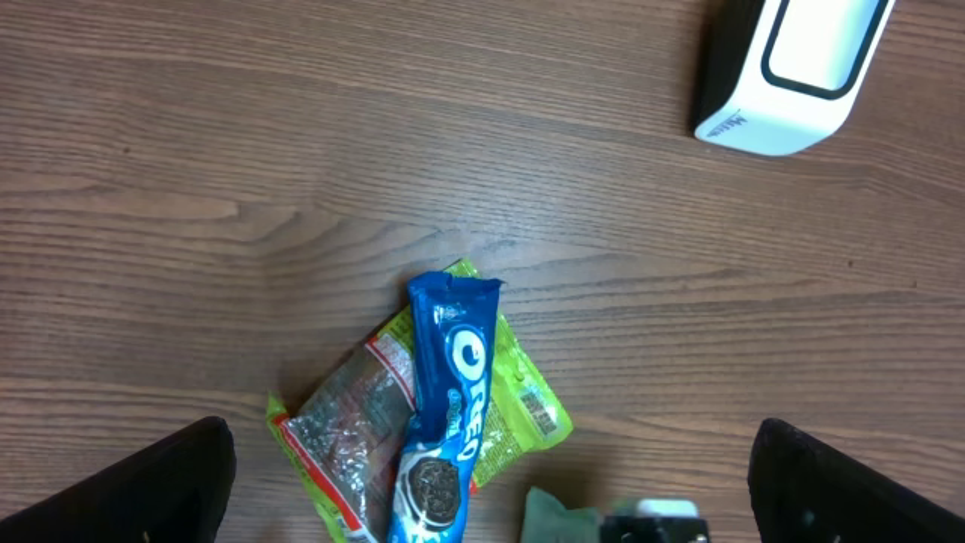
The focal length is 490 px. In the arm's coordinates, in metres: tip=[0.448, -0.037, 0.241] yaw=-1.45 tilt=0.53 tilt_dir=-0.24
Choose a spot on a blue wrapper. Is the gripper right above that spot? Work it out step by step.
Blue wrapper: at (454, 300)
Going straight down, the gripper lands at: (416, 341)
Error right in the picture ≈ 0.022 m
Error up in the picture ≈ 0.024 m
Picture right, in the arm's axes = (cos(yaw), sin(yaw)) = (cos(-1.45), sin(-1.45)) = (0.121, -0.993)
Picture up, in the arm's axes = (-sin(yaw), cos(yaw)) = (0.993, 0.121)
Move = error right × picture right + error up × picture up = 0.022 × (0.121, -0.993) + 0.024 × (0.993, 0.121) = (0.026, -0.019) m
Target = tip + move = (0.448, -0.037) + (0.026, -0.019) = (0.474, -0.056) m
Distance to move = √(0.026² + (-0.019)²) = 0.032 m
Lined up (within 0.02 m)? 0.032 ≥ 0.02, so no
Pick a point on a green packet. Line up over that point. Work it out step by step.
Green packet: at (340, 439)
Going straight down, the gripper lands at: (416, 341)
Error right in the picture ≈ -0.043 m
Error up in the picture ≈ -0.059 m
Picture right, in the arm's axes = (cos(yaw), sin(yaw)) = (cos(-1.45), sin(-1.45)) = (0.121, -0.993)
Picture up, in the arm's axes = (-sin(yaw), cos(yaw)) = (0.993, 0.121)
Move = error right × picture right + error up × picture up = -0.043 × (0.121, -0.993) + (-0.059) × (0.993, 0.121) = (-0.064, 0.036) m
Target = tip + move = (0.448, -0.037) + (-0.064, 0.036) = (0.384, -0.001) m
Distance to move = √((-0.064)² + 0.036²) = 0.073 m
Lined up before moving (within 0.02 m)? 0.073 ≥ 0.02, so no
